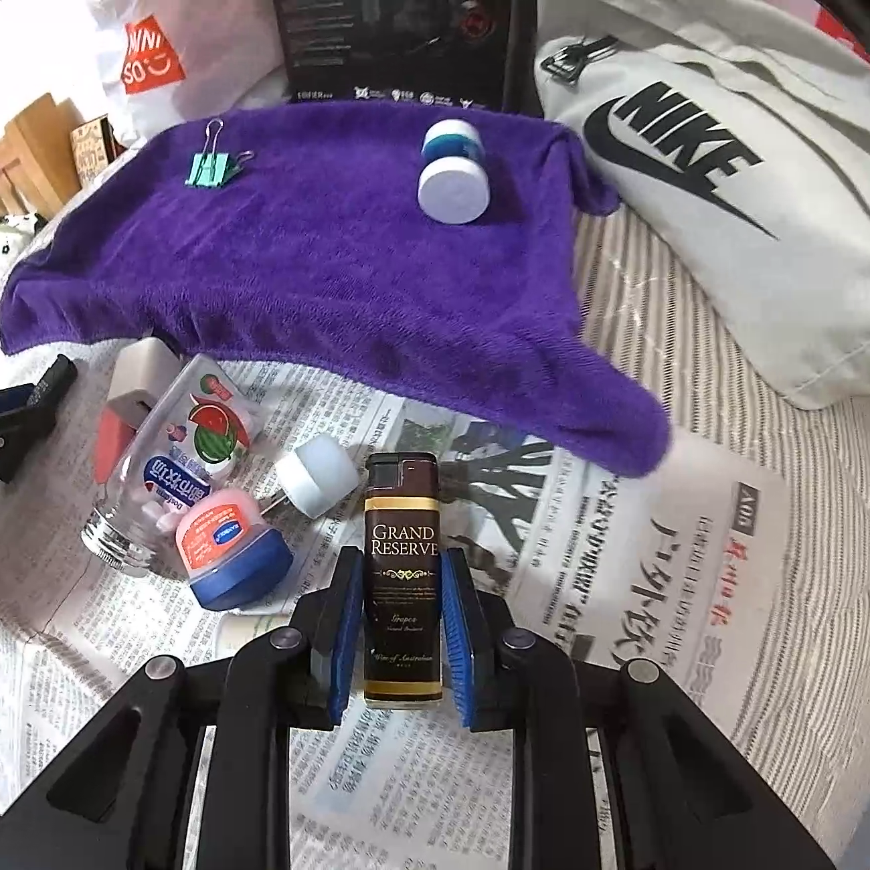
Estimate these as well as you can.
Along the camera's viewing axis, the pink-lidded blue jar at pixel [230, 549] is 11.9cm out.
To grasp the white cap at pixel [317, 482], the gripper must open about 2.4cm.
